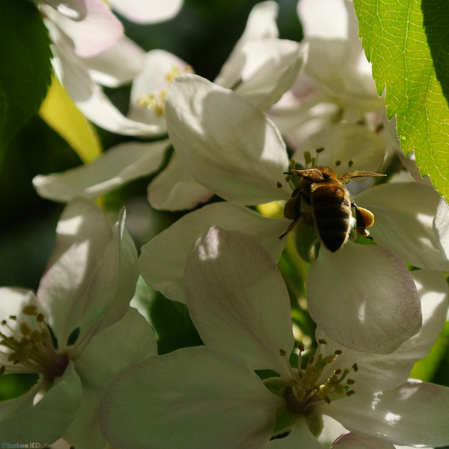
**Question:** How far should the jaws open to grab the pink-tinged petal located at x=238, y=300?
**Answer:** 11 mm

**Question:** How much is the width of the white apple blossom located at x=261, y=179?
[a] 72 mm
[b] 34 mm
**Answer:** [b]

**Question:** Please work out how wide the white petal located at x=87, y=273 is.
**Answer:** 11 mm

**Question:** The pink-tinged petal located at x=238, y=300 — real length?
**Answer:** 18 mm

